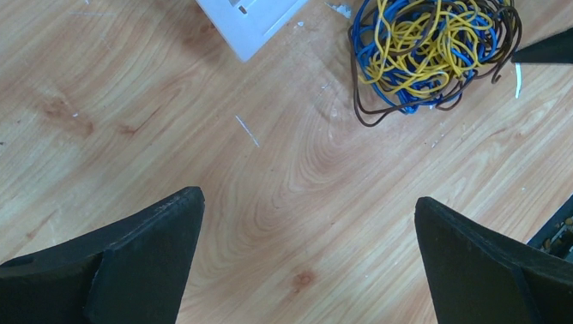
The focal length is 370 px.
**Question:** Report the depth value at the spot at (202, 17).
(A) 43.3cm
(B) 20.8cm
(C) 10.0cm
(D) 90.2cm
**Answer:** B

**Question:** Who is nearer to the camera, the spot at (141, 261) or the spot at (249, 165)?
(A) the spot at (249, 165)
(B) the spot at (141, 261)
**Answer:** B

**Question:** Compared to the spot at (501, 272), how much farther from the lens is the spot at (251, 100)?
(A) 25.7cm
(B) 7.7cm
(C) 14.1cm
**Answer:** C

